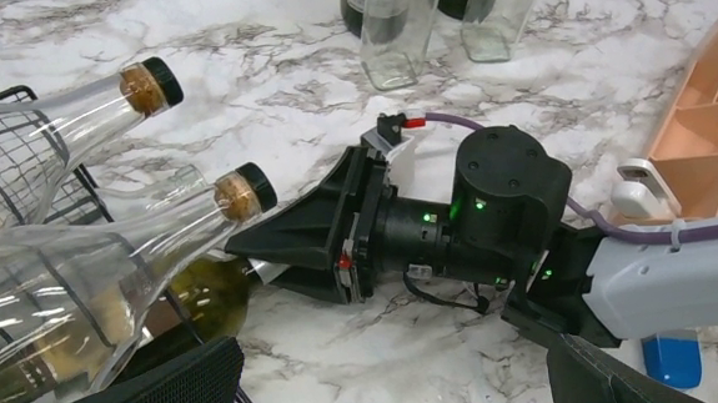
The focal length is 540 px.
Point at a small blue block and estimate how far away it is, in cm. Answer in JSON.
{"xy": [669, 356], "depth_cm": 45.9}
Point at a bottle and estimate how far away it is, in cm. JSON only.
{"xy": [15, 337], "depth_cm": 24.7}
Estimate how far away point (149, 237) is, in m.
0.28
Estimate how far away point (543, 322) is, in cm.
36.5
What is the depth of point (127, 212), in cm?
45.1
